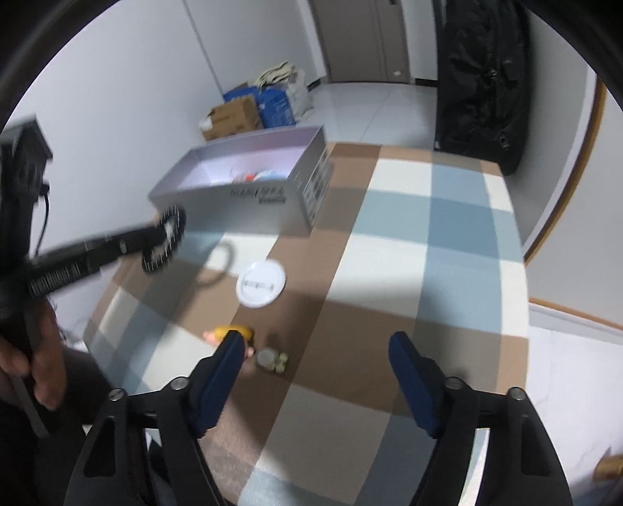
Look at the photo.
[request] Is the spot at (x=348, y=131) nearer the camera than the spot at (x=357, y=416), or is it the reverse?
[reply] The spot at (x=357, y=416).
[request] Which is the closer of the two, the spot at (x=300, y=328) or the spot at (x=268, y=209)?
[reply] I'd say the spot at (x=300, y=328).
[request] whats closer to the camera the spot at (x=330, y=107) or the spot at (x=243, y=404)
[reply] Should be the spot at (x=243, y=404).
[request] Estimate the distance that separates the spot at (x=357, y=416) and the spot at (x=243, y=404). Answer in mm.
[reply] The distance is about 73 mm.
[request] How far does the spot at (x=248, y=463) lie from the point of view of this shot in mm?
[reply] Close to 109 mm.
